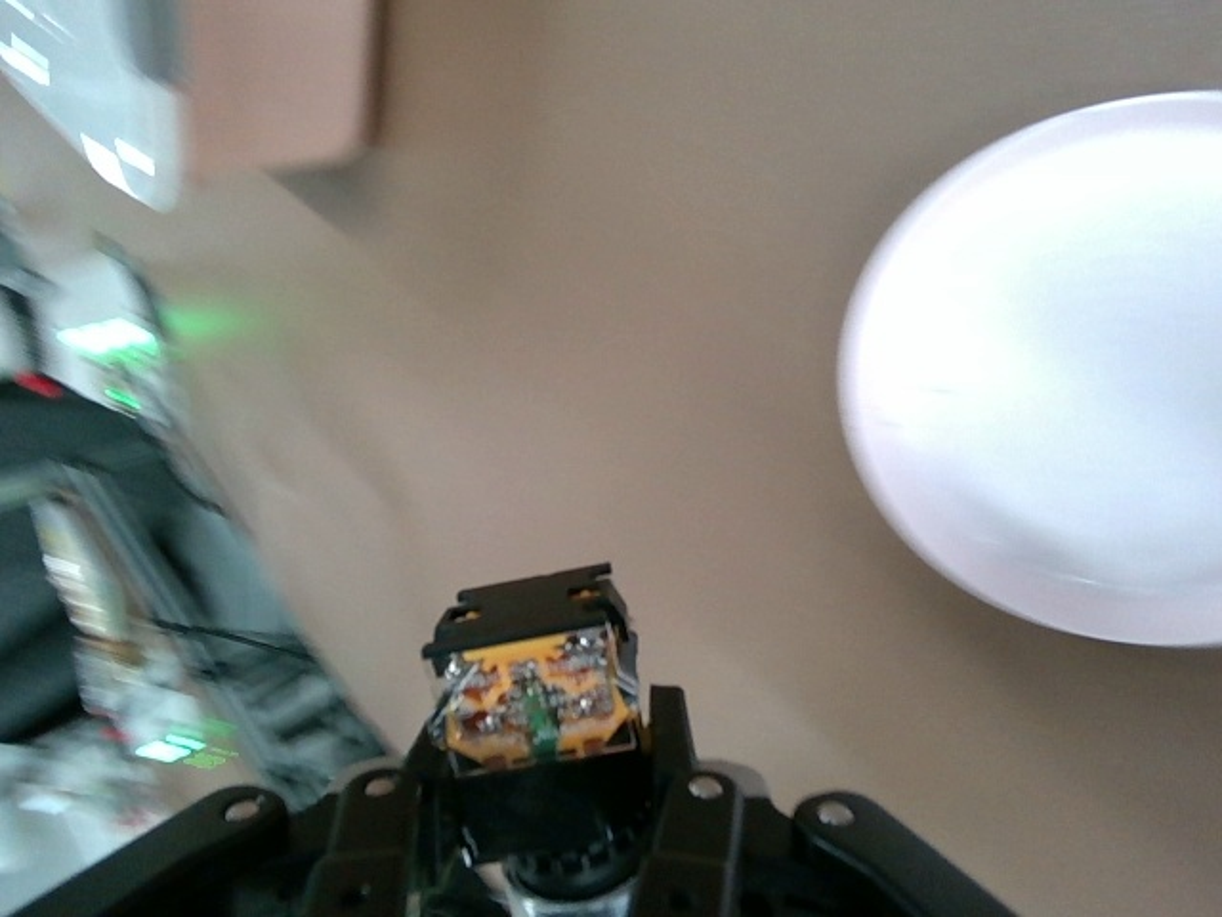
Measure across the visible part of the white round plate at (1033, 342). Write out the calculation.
Actual size ≈ 18.0 cm
Opposite edges: (1031, 127), (1031, 619)
Apparent size = 619 - 127 = 492 px
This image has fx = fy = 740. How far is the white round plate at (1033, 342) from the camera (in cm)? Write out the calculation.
Depth = focal length · actual size / apparent size = 740 · 18.0 / 492 = 27.1 cm
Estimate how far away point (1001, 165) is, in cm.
25.6
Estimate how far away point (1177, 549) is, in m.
0.254
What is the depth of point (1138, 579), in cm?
26.4
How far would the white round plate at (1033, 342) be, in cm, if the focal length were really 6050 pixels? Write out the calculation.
Depth = focal length · actual size / apparent size = 6050 · 18.0 / 492 = 221.3 cm
